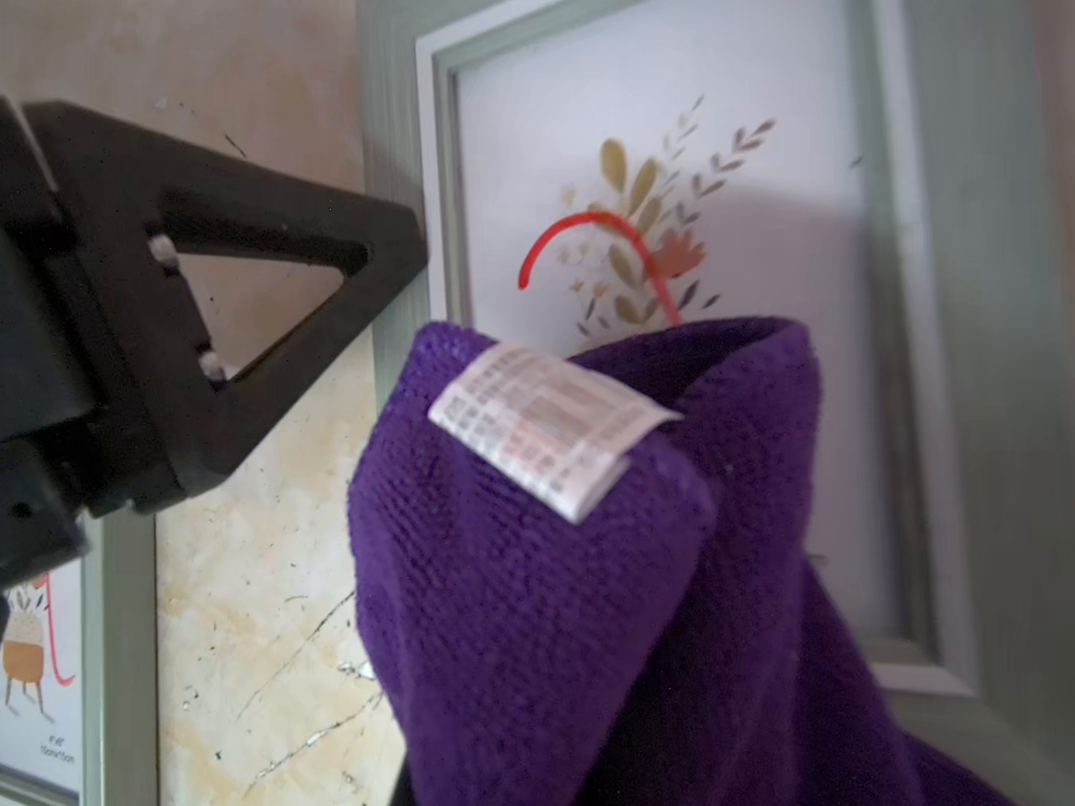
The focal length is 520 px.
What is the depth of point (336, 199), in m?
0.13
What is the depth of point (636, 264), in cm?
13.9
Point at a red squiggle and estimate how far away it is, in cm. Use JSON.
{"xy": [598, 217], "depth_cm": 14.3}
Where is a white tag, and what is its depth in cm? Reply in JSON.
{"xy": [536, 414], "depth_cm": 7.1}
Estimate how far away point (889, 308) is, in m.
0.12
